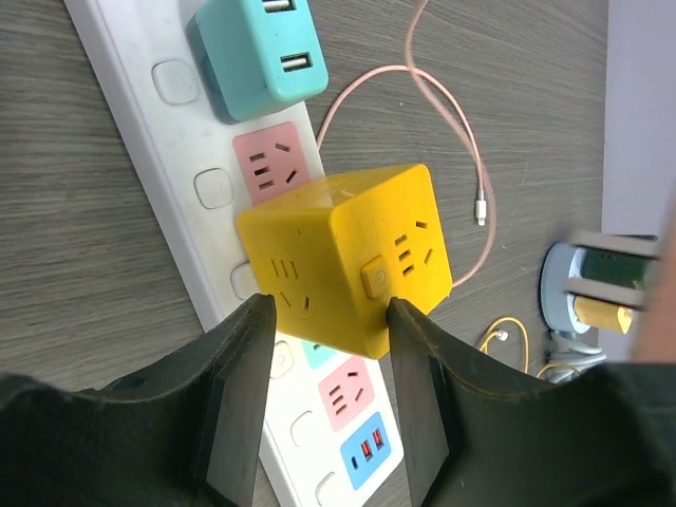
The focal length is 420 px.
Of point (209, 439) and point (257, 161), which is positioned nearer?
point (209, 439)

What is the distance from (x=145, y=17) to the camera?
146 mm

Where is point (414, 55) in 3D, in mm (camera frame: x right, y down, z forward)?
(53, -141, 289)

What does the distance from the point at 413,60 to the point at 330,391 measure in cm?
22.7

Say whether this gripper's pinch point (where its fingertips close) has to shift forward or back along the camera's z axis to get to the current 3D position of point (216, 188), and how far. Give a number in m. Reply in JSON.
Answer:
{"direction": "forward", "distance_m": 0.018}

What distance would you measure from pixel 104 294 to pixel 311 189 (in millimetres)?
96

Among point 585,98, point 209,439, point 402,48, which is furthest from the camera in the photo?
point 585,98

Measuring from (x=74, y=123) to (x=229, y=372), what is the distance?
0.133m

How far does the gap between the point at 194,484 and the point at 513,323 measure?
0.396 meters

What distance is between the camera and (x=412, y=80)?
0.289 meters

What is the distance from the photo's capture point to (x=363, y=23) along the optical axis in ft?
0.839

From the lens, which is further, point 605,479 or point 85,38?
point 85,38

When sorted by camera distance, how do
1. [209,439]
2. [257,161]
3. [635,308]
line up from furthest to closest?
[635,308]
[257,161]
[209,439]

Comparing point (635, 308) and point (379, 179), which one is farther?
point (635, 308)

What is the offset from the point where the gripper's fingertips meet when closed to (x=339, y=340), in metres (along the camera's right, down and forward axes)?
(0.004, 0.013, 0.005)

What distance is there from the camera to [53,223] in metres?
0.157

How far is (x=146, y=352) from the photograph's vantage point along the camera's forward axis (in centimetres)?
18.3

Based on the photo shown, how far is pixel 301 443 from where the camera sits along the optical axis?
0.674 feet

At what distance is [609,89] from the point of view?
56.3 cm

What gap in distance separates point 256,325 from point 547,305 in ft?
1.344

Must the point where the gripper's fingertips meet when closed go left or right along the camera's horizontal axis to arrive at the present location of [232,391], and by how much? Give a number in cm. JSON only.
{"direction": "left", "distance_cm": 1.9}

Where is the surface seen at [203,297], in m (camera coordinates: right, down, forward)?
(-0.057, 0.017, 0.174)

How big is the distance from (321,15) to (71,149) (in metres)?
0.153

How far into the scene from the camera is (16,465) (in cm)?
3.4

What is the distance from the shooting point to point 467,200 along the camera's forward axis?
344mm

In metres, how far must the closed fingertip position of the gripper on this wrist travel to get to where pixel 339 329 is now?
0.009

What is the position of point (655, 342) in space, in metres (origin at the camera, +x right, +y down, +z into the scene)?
(0.058, 0.016, 0.075)
